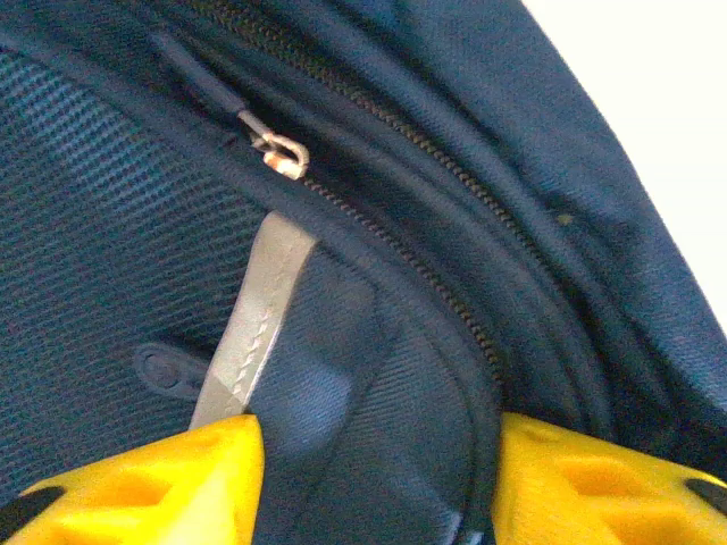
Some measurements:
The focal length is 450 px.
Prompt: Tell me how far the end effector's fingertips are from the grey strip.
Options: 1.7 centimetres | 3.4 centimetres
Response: 3.4 centimetres

